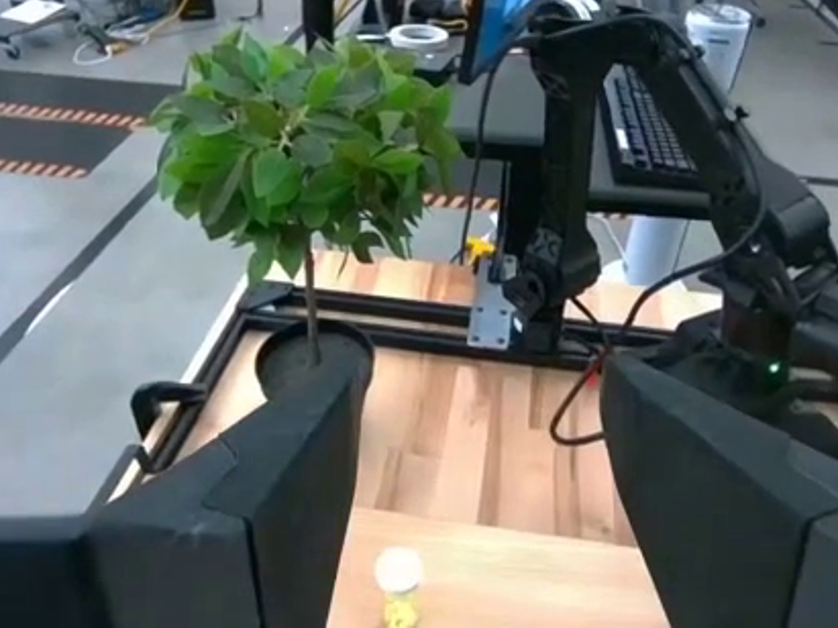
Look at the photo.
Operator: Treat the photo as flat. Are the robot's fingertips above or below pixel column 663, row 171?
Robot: In the photo, the robot's fingertips are below pixel column 663, row 171.
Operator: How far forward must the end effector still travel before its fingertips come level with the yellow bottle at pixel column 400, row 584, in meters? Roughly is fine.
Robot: 0.19 meters.
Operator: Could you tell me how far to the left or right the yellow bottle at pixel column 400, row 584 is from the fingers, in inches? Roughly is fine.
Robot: Left: 1 inch.
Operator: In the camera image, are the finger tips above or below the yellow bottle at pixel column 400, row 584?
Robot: The finger tips appear above the yellow bottle at pixel column 400, row 584 in the camera image.
